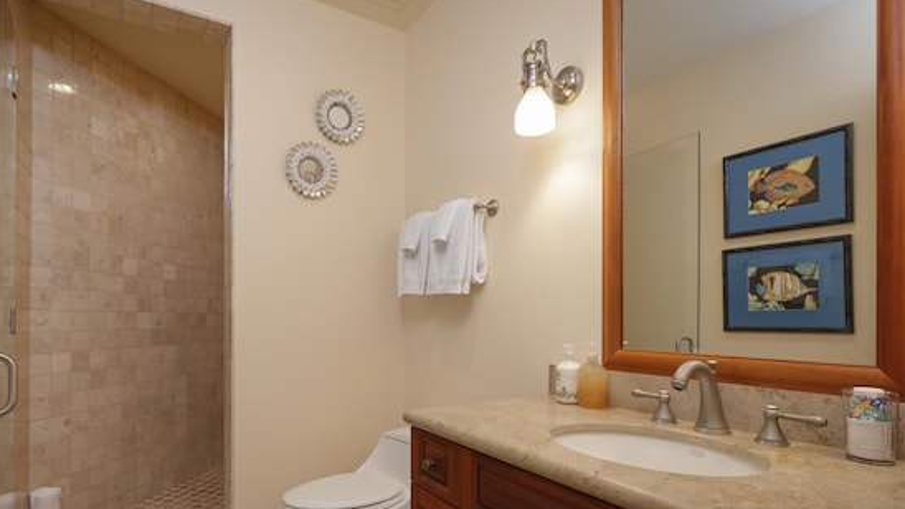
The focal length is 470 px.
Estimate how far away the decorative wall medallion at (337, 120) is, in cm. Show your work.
Endpoints: (340, 89), (340, 145)
Physical span ~ 25.8 cm
Apparent span = 145 - 89 = 56 px
Distance from the camera = focal length * physical span / apparent span = 470 * 25.8 / 56 = 216.5 cm
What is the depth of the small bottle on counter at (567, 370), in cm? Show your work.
Endpoints: (570, 344), (563, 403)
Physical span ~ 16.7 cm
Apparent span = sqrt((570 - 563)**2 + (403 - 344)**2) = 59 px
Distance from the camera = focal length * physical span / apparent span = 470 * 16.7 / 59 = 133.0 cm
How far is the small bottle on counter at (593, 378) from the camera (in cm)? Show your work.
Endpoints: (593, 354), (593, 409)
Physical span ~ 14.9 cm
Apparent span = 409 - 354 = 55 px
Distance from the camera = focal length * physical span / apparent span = 470 * 14.9 / 55 = 127.3 cm
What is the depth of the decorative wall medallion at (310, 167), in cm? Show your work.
Endpoints: (310, 142), (311, 200)
Physical span ~ 25.9 cm
Apparent span = sqrt((311 - 310)**2 + (200 - 142)**2) = 58 px
Distance from the camera = focal length * physical span / apparent span = 470 * 25.9 / 58 = 209.9 cm
